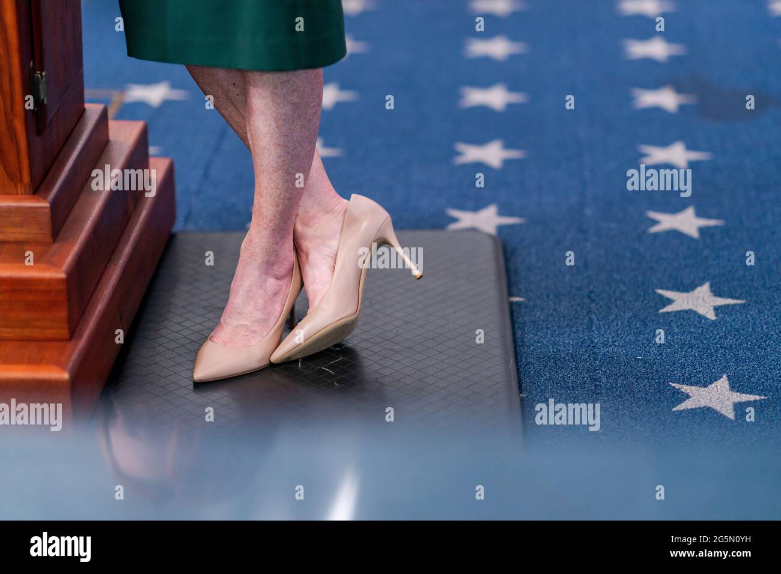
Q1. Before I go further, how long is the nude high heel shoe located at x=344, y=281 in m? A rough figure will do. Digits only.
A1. 0.2

